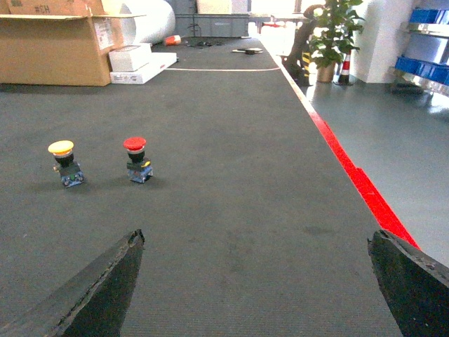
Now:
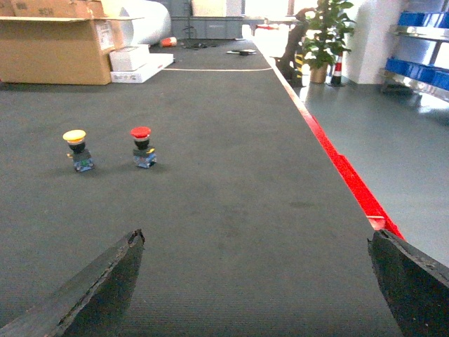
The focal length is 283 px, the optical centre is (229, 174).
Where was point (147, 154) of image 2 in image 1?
[142, 168]
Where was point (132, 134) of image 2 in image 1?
[126, 146]
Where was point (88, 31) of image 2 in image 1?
[86, 29]
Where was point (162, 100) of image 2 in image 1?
[163, 102]
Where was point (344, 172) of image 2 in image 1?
[364, 189]
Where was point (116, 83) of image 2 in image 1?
[115, 84]
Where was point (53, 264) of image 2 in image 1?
[24, 307]
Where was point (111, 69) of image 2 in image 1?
[111, 70]
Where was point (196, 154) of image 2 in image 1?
[198, 165]
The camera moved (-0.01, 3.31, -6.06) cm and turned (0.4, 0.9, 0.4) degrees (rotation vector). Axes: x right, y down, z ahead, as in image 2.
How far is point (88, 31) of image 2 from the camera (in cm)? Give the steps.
In image 1: (86, 29)
Lens distortion: small
With the camera's turn undone = (86, 29) rotated by (-0.4, -0.9, -0.4) degrees = (80, 31)
Shift in x = 80 - 88 = -8 px, too small to triangulate
Estimated depth ≈ 107.2 cm
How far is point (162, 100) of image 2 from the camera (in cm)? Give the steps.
In image 1: (163, 102)
Lens distortion: small
With the camera's turn undone = (163, 102) rotated by (-0.4, -0.9, -0.4) degrees = (158, 104)
Shift in x = 158 - 162 = -4 px, too small to triangulate
Estimated depth ≈ 101.3 cm
